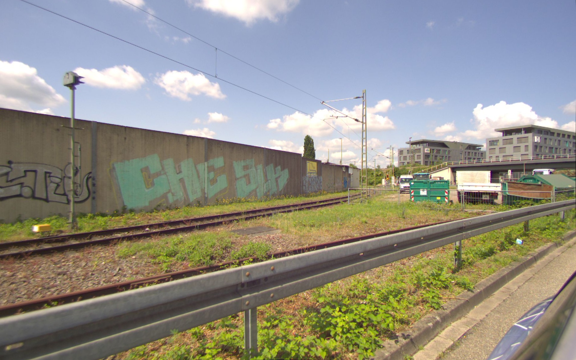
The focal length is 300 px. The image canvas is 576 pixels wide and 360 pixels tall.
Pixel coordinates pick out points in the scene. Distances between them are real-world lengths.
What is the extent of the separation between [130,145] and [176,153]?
2.43 meters

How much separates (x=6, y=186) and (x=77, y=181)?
2.99m

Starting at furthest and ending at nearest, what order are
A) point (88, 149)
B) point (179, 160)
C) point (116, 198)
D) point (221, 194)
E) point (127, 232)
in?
1. point (221, 194)
2. point (179, 160)
3. point (116, 198)
4. point (88, 149)
5. point (127, 232)

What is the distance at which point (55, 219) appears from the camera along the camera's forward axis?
9694mm

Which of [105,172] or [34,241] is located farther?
[105,172]

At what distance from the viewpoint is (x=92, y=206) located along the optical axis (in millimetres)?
12872

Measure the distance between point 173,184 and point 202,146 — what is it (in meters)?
2.83

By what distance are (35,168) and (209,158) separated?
8356 mm

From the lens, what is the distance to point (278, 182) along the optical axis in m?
24.4

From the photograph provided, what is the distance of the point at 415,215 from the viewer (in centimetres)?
1375

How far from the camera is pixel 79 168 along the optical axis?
10.2m

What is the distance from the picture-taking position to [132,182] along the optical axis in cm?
1428

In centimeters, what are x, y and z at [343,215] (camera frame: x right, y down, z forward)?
(235, 148, 1176)

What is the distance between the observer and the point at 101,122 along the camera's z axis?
1315cm

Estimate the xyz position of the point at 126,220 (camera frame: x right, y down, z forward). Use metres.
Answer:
(-6.22, 1.68, 11.74)

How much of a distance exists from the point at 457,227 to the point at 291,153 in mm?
16904

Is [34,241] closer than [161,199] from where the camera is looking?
Yes

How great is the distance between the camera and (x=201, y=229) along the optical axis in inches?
411

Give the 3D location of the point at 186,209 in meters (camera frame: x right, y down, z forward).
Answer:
(-4.63, 1.53, 14.16)

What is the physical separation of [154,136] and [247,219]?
7.00m

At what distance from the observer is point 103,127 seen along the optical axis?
13227mm

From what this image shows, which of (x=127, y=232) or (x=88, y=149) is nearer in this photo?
(x=127, y=232)

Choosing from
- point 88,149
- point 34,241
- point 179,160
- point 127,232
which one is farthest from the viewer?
point 179,160
